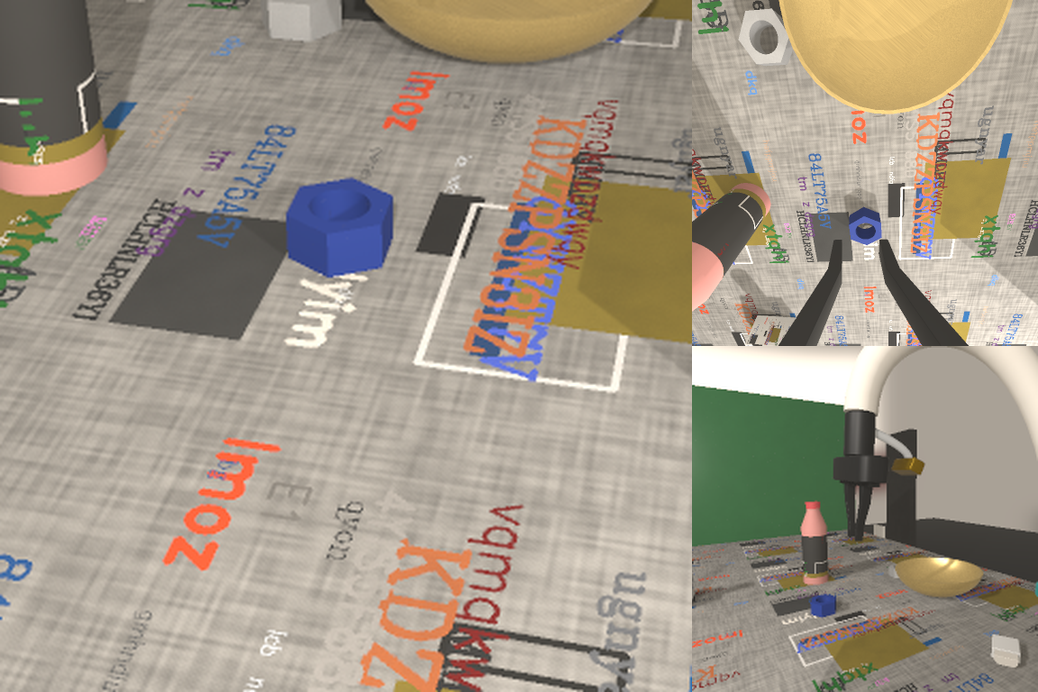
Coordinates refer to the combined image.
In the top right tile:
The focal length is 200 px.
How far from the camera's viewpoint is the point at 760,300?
32.6 cm

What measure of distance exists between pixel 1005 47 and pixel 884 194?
183mm

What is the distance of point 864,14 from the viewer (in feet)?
0.583

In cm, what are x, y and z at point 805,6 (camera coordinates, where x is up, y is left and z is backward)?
(13.2, 4.8, -15.9)

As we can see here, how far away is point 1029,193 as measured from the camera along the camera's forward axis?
0.260m

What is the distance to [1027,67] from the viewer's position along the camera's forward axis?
0.205 metres

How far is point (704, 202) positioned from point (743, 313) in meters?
0.226

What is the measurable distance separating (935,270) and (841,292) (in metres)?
0.148

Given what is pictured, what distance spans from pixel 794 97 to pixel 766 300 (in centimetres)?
32.7

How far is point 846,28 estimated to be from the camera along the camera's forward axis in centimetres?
18.1

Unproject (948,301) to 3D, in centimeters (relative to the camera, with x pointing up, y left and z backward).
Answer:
(-20.2, -13.0, -33.5)

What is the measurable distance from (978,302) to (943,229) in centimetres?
16.1

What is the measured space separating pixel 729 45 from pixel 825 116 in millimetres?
111

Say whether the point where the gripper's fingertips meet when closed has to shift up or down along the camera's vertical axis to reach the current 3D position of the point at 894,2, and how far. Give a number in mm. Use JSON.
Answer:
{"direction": "up", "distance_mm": 195}

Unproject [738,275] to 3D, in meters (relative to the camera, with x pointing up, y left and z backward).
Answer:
(-0.161, 0.198, -0.303)

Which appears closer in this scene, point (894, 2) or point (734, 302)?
point (894, 2)

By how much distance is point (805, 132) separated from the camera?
220 mm

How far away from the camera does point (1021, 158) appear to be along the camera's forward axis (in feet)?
0.793

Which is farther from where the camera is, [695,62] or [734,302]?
[734,302]

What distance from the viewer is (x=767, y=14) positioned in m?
0.160

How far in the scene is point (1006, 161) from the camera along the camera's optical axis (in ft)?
0.797

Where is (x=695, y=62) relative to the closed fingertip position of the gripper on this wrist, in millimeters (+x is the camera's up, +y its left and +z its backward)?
(160, 164, -47)

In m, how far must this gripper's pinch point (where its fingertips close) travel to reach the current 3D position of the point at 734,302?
0.332
